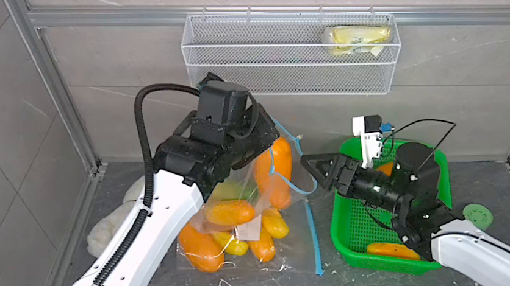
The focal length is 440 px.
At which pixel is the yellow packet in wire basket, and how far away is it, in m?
(338, 34), 0.871 m
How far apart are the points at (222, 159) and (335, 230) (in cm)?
46.1
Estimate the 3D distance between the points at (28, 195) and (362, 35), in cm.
76.8
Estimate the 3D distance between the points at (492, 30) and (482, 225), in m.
0.440
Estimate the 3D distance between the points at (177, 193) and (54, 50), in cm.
71.2
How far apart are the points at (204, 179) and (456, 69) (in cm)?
75.9
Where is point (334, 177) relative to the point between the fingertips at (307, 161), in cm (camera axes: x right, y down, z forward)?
3.8, 3.2, -8.3
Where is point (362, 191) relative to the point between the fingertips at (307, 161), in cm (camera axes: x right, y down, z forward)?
8.8, 5.6, -6.2
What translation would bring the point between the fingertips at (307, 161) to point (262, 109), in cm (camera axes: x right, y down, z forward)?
-7.8, -7.3, -11.1
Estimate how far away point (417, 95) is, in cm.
110.0
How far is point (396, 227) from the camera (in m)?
0.706
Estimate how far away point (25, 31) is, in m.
0.941
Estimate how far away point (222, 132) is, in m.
0.577
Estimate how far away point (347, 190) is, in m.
0.733
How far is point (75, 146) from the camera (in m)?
1.197
